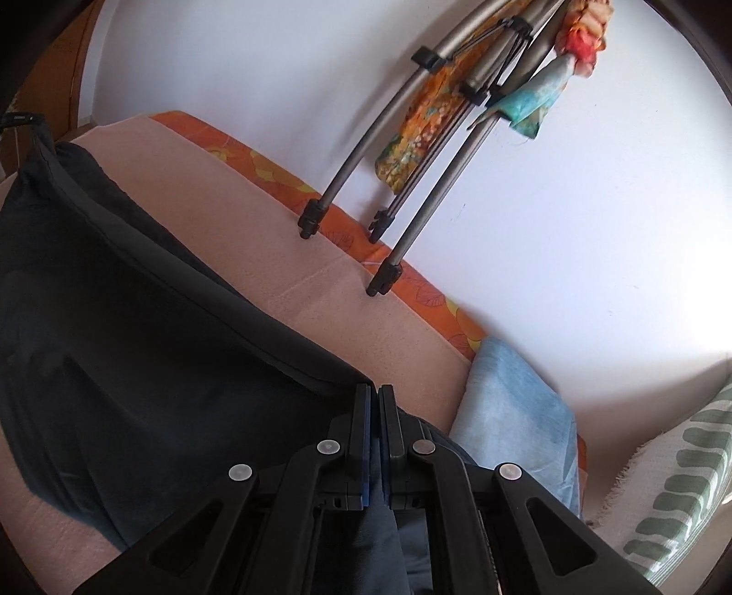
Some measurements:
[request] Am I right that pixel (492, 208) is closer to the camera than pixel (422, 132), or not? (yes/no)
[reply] No
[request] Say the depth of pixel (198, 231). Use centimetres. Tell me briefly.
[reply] Looks like 26.1 cm.
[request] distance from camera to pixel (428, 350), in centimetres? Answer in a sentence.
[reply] The camera is 33.4 cm from pixel (428, 350).
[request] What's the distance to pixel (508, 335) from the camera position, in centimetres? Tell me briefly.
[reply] About 39.7 cm from the camera.
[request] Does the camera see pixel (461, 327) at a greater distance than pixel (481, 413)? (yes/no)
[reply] Yes
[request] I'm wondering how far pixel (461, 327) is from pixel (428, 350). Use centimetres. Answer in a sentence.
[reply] The distance is about 8.8 cm.
